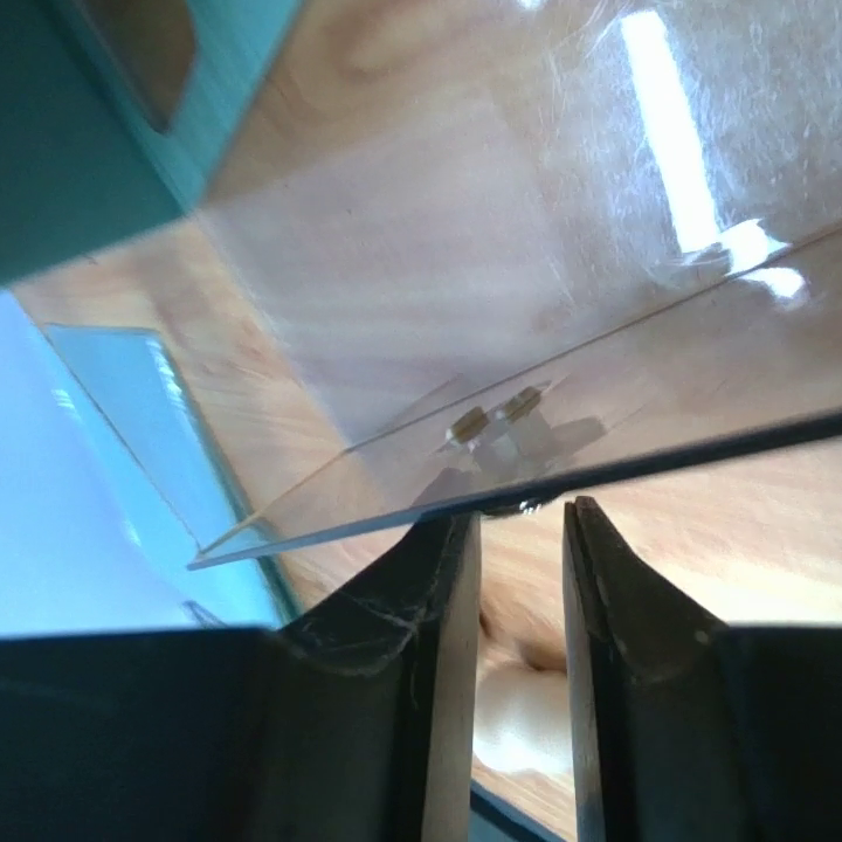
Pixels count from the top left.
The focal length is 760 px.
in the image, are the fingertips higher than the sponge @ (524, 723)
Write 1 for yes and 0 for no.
1
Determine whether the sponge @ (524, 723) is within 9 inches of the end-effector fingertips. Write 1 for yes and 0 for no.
1
